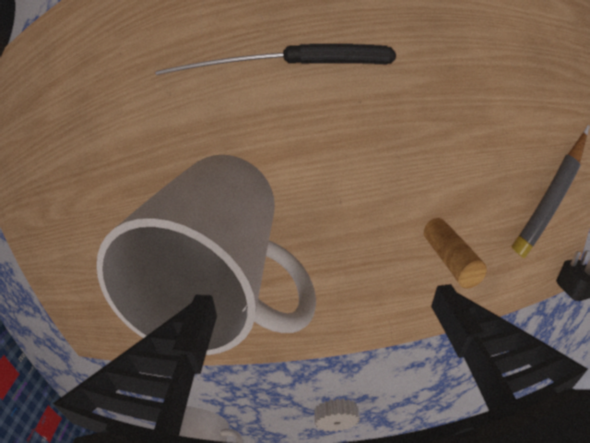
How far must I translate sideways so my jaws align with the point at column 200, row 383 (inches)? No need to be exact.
left by 5 inches

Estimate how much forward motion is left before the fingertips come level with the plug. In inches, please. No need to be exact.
about 3 inches

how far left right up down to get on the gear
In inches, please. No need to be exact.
right by 2 inches; down by 10 inches

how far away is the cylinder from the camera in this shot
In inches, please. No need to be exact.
about 6 inches

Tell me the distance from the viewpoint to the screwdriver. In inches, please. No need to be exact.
about 6 inches

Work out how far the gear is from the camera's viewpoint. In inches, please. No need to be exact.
about 11 inches

